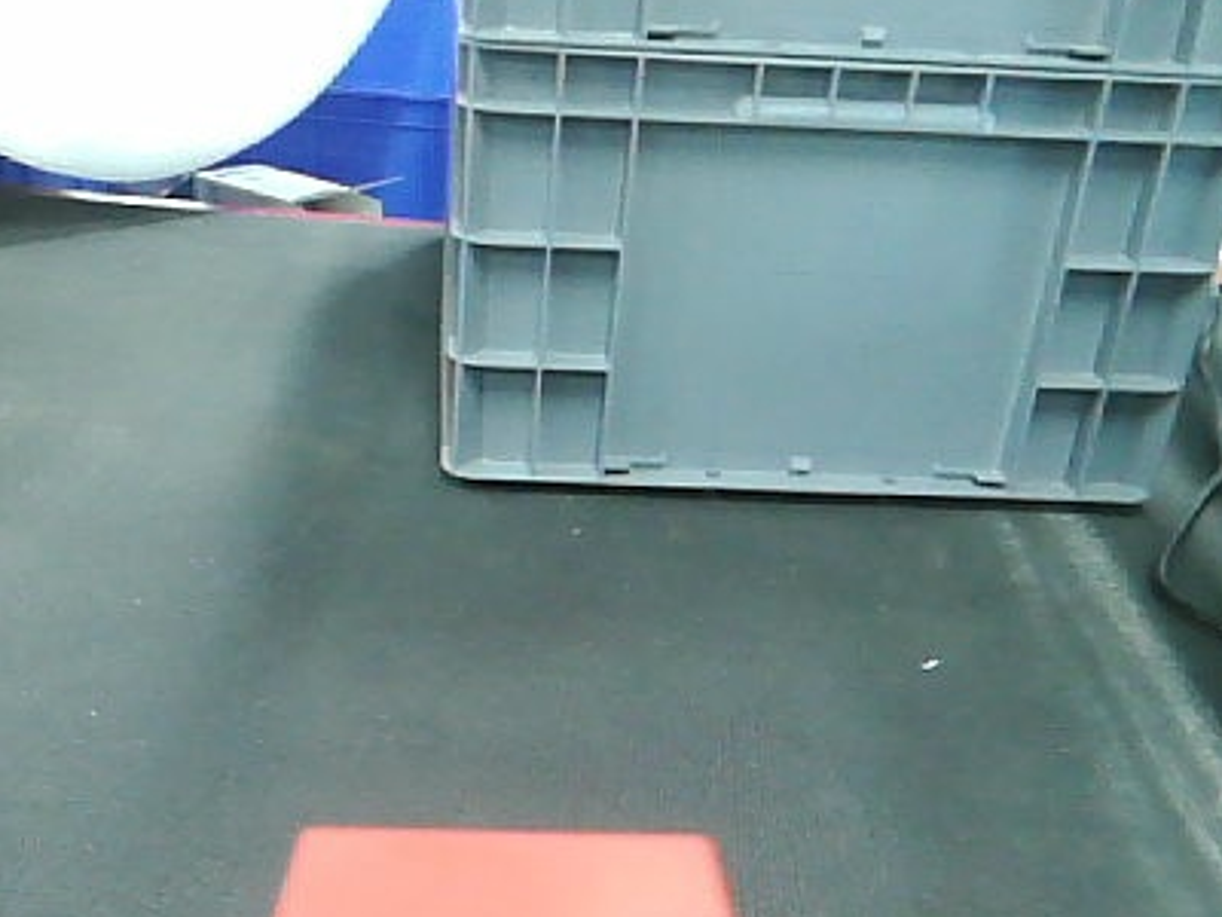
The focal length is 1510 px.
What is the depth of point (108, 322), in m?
1.056
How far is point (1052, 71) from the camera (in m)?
0.730
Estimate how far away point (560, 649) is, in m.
0.674
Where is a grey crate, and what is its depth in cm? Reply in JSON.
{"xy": [771, 276], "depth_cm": 78.1}
